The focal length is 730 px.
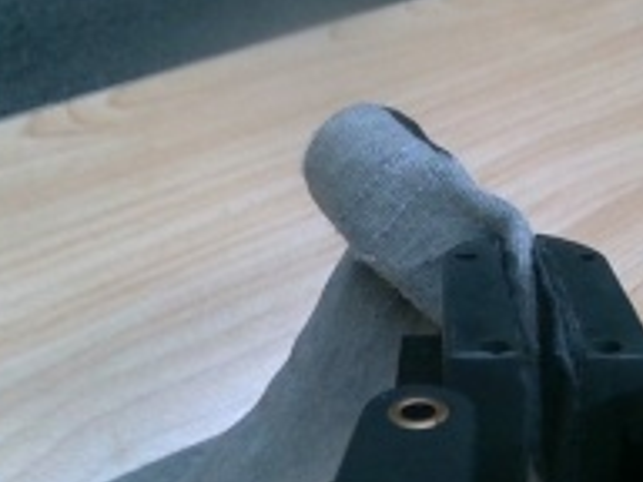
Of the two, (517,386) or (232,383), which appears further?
(232,383)

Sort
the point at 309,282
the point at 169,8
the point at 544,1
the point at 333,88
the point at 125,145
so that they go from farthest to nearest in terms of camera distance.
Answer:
the point at 169,8, the point at 544,1, the point at 333,88, the point at 125,145, the point at 309,282

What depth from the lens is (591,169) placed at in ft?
0.92

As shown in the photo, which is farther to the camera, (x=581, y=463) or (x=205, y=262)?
(x=205, y=262)

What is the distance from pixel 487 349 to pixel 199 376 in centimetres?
15.3

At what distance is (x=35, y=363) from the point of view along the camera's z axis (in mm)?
218

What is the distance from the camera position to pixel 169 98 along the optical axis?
11.14 inches

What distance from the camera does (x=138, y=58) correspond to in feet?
3.96

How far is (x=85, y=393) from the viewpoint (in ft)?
0.70

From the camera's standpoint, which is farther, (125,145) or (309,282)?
(125,145)

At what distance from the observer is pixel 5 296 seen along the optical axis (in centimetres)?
23.0

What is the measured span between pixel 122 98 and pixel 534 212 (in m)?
0.16

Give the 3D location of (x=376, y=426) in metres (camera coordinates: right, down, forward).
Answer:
(0.005, 0.018, 0.069)

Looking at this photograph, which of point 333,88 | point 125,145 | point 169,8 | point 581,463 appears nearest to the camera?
point 581,463

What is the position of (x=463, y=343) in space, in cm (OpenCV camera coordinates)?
(1.6, 1.1, 7.8)

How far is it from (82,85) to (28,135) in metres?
0.95

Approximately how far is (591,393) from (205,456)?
0.487 ft

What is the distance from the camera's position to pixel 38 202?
0.823ft

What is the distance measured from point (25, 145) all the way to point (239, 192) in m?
0.07

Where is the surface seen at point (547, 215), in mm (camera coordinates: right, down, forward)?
(85, -9, 263)

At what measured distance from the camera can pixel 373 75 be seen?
0.30 m

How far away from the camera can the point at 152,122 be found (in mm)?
275

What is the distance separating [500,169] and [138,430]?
6.22 inches
